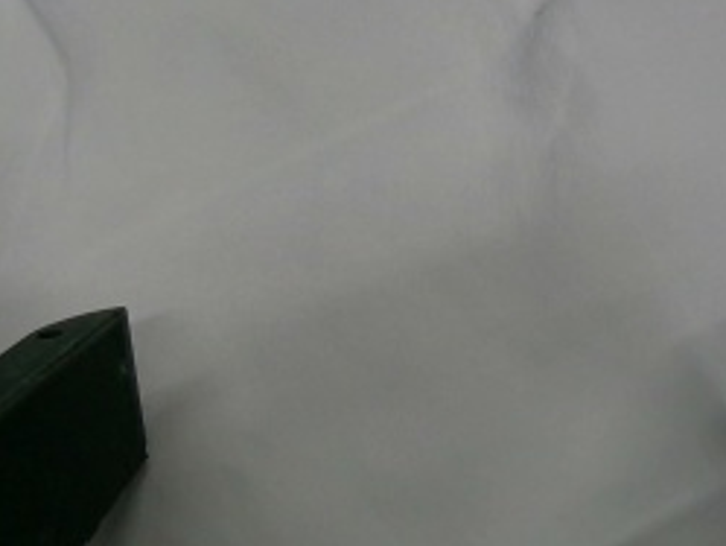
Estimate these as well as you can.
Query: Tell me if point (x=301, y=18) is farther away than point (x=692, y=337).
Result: yes
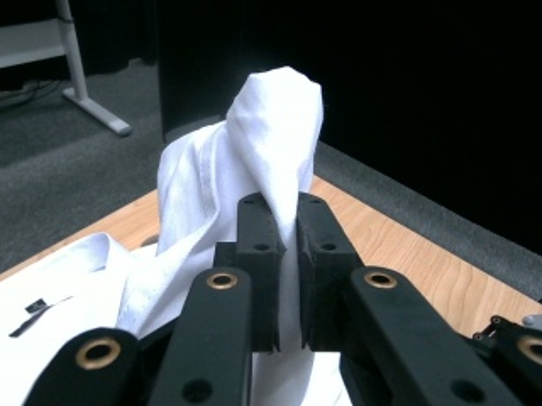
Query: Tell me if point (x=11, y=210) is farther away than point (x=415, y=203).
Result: no
